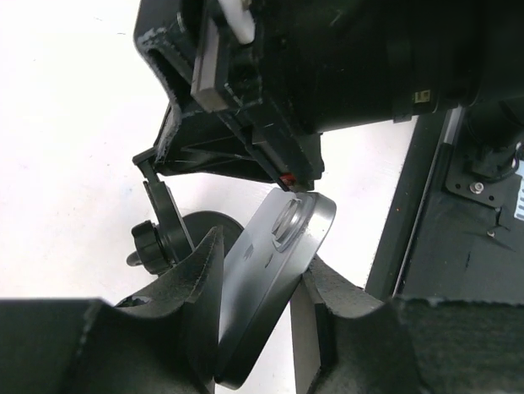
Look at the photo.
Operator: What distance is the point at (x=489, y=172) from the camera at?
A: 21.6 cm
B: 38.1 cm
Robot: B
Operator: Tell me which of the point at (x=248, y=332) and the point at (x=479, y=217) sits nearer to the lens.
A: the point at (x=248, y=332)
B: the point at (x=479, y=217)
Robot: A
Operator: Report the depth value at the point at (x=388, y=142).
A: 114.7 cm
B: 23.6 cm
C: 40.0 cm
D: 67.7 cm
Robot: C
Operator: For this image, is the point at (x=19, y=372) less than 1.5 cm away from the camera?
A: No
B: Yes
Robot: A
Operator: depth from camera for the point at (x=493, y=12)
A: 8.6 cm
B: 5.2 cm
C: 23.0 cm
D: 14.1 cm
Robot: A
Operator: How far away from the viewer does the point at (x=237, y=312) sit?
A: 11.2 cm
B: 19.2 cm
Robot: A
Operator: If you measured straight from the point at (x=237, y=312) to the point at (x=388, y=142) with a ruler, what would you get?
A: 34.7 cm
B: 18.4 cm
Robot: A
